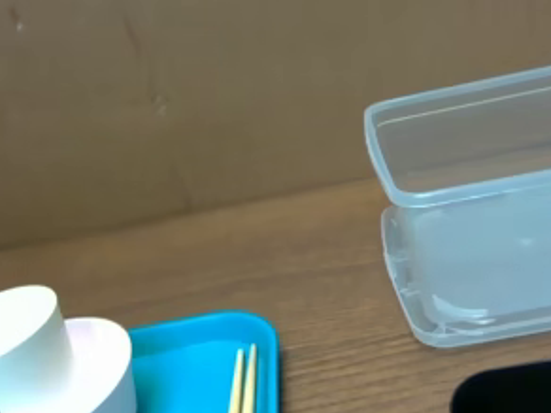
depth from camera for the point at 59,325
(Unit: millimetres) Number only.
348
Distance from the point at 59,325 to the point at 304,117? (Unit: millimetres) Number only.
341
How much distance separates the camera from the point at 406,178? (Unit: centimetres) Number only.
50.3
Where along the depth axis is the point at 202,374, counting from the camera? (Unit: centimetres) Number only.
40.6
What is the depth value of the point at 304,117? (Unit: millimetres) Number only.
611
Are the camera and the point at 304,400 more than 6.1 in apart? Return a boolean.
True
